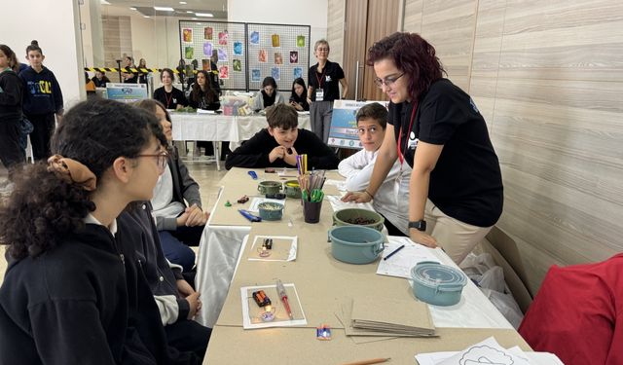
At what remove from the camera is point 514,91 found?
2344mm

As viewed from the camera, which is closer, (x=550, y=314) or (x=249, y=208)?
(x=550, y=314)

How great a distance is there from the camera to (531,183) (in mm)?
2223

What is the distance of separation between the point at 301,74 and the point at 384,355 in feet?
23.5

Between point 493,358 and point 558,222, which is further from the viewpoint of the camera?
point 558,222

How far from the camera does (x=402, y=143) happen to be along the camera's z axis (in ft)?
6.50

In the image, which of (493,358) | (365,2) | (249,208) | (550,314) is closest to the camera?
(493,358)

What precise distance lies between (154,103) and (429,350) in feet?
5.61

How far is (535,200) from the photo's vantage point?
85.8 inches

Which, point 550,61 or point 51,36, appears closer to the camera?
point 550,61

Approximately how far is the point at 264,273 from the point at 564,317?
0.93m

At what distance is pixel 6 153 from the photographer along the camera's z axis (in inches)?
190

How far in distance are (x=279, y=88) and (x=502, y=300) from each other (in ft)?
21.1

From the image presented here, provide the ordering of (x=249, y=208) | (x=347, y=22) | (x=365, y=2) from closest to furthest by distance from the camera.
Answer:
(x=249, y=208)
(x=365, y=2)
(x=347, y=22)

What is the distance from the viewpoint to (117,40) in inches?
415

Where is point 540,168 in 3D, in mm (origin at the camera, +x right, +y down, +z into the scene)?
(1143, -68, 2145)

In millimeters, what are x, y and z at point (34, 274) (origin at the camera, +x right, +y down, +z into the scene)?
(-548, 183, 852)

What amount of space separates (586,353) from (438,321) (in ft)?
1.57

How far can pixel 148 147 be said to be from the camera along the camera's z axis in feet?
3.51

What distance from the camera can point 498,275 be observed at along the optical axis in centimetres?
209

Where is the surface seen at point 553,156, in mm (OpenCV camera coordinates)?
(1148, -125, 2041)

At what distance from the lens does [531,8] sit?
7.23 ft

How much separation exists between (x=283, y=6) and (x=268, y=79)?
2.02 metres
